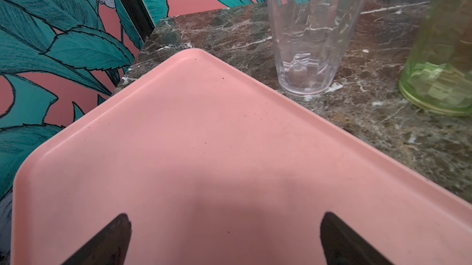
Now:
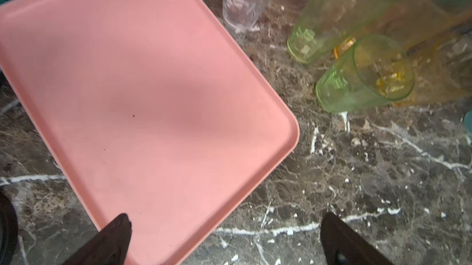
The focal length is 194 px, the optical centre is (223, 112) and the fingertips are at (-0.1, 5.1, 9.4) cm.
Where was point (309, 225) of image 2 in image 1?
out of view
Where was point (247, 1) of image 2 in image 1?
[314, 60]
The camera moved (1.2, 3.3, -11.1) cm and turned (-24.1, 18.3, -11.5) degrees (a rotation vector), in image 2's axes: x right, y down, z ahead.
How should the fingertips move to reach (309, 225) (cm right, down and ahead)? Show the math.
In image 1: out of view, so can't triangulate
Depth by eye ≈ 25.8 cm
Right of the camera ≈ 11.4 cm
Down from the camera ≈ 14.1 cm
Offset = (right, down, depth) − fingertips = (11.4, 14.1, 25.8) − (-0.1, 5.1, 9.4) = (11.5, 9.0, 16.4) cm
Between the fingers? no
